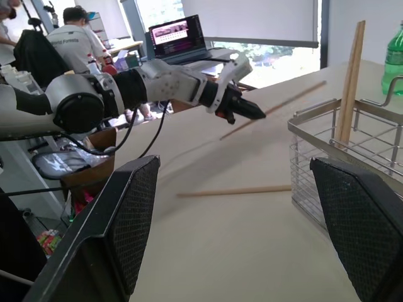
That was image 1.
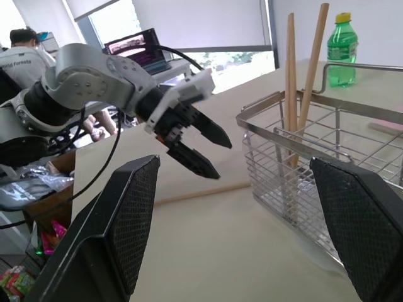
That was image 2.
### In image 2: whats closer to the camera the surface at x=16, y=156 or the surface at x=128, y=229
The surface at x=128, y=229

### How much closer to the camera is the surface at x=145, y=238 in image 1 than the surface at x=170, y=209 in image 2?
305 mm

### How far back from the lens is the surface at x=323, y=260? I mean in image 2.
About 258 mm

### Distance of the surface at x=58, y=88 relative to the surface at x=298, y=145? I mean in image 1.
About 325 mm

